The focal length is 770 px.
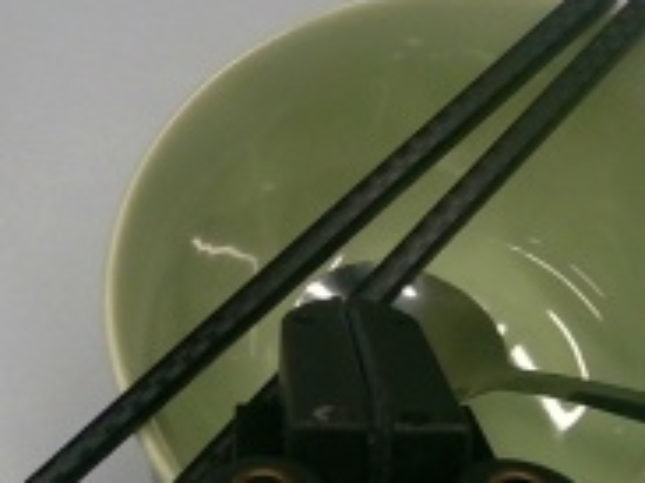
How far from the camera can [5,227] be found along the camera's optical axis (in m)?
0.217

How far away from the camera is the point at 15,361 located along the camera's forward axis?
193 mm

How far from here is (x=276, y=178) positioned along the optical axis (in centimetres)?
16.6

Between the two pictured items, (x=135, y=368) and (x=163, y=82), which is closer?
(x=135, y=368)

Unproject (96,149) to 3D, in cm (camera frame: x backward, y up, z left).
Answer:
(-23.2, 2.8, 6.9)

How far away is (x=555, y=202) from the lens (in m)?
0.176

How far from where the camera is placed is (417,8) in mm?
161

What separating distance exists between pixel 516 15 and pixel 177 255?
83 mm

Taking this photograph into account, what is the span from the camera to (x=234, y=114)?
152 mm

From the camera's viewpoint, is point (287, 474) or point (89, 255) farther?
point (89, 255)

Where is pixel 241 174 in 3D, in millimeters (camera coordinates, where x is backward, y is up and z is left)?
(-158, 14, 17)

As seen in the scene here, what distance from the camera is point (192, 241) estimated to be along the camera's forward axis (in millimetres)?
150

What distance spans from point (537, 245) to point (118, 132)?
130 millimetres

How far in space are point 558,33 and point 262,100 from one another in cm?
5.8

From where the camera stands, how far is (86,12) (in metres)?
0.267

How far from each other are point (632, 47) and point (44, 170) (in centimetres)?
16.2
